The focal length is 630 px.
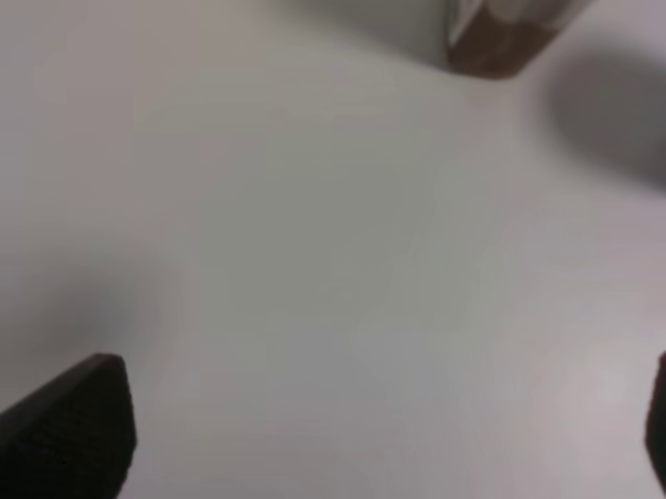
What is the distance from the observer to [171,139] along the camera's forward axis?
0.871ft

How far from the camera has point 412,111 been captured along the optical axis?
0.28 m

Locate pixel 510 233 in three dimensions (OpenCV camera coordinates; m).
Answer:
(0.077, -0.005, 0.273)

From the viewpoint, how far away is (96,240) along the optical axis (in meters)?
0.25

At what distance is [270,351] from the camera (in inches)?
9.87

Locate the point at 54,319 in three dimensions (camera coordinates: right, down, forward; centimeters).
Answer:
(-10.6, 2.8, 24.4)

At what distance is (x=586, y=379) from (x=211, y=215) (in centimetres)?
16.8

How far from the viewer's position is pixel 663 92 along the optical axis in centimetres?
29.7

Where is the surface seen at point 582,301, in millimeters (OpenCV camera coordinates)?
(106, 24, 269)

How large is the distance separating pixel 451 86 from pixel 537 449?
158 mm

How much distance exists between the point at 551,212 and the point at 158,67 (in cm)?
18.0

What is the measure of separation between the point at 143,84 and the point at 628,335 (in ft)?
0.75

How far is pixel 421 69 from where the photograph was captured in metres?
0.29

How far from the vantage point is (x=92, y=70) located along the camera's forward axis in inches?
10.54

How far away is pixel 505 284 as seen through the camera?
0.27 m

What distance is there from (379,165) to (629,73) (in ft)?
0.42

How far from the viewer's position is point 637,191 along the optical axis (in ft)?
0.93

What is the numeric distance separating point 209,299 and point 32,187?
3.28 inches
